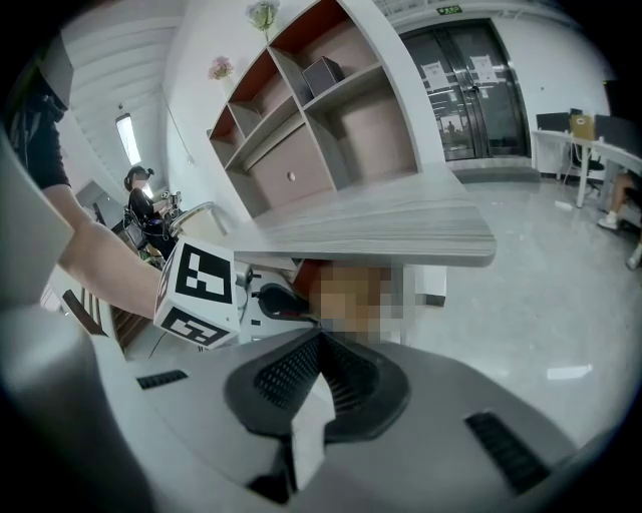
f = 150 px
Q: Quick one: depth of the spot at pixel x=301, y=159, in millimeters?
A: Depth: 586 millimeters.
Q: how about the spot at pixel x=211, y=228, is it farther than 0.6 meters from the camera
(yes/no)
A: Yes.
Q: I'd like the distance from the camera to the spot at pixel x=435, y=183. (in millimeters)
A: Roughly 209 millimeters.
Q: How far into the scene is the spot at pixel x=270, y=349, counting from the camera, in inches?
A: About 2.7 inches from the camera.
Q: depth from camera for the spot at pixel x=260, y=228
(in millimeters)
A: Roughly 458 millimeters.
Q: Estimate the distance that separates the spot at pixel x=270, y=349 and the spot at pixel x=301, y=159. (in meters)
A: Best guess: 0.694 meters.
